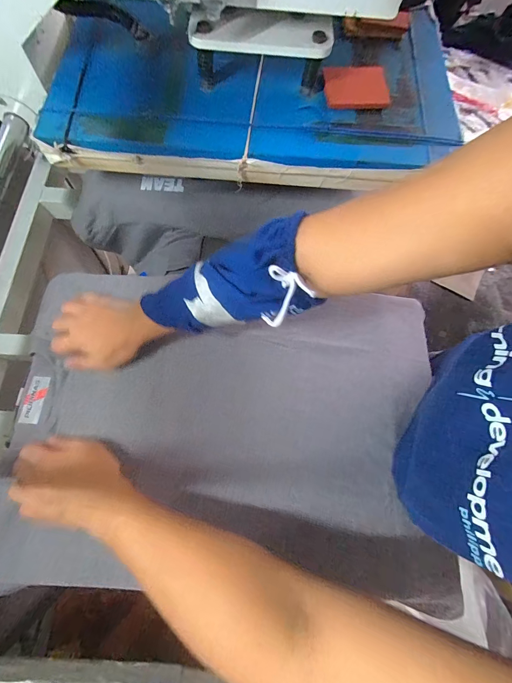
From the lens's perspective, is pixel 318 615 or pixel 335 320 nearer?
pixel 318 615

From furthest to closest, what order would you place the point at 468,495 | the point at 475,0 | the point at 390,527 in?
the point at 475,0
the point at 390,527
the point at 468,495

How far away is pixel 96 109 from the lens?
1.318ft

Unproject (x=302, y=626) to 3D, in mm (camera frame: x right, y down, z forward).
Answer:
(31, 199, 224)

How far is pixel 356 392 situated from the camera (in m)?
0.449

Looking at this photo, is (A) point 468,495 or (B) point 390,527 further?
(B) point 390,527

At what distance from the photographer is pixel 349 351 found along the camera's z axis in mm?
460

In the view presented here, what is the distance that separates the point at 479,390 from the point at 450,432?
0.072 m

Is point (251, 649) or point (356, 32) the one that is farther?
point (356, 32)

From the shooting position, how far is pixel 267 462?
40.8cm

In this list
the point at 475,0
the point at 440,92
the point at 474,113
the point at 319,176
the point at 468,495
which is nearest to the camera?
the point at 468,495

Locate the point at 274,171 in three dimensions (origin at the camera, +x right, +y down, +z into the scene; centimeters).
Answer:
(2.5, -24.8, 42.8)

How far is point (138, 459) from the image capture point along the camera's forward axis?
1.275ft

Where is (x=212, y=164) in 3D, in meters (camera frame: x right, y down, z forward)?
(-0.064, -0.254, 0.415)

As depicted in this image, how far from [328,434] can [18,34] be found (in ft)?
2.260

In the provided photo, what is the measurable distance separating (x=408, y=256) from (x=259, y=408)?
27.4cm

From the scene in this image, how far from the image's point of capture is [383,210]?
0.240m

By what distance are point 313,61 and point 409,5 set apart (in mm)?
122

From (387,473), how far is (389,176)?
411 mm

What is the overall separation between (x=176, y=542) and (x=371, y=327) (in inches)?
14.77

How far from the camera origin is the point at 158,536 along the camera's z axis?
286 mm

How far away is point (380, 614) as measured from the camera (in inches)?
8.57

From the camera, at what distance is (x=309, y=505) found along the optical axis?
39.6 cm
